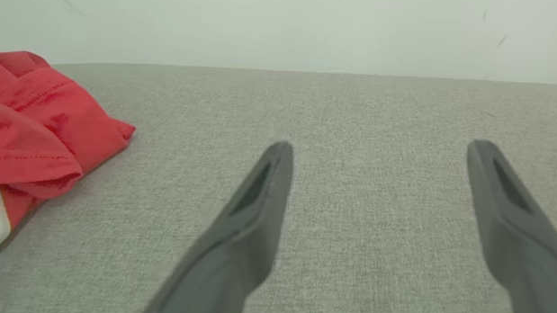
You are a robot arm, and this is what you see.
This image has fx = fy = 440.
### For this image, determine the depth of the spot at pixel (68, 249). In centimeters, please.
26.0 cm.

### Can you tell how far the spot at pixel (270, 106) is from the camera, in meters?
0.384 m.

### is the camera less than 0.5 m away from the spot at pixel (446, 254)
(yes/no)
Yes.

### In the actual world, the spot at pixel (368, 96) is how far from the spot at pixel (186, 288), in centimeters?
34.5 cm.

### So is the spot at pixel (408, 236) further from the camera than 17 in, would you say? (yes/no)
No.

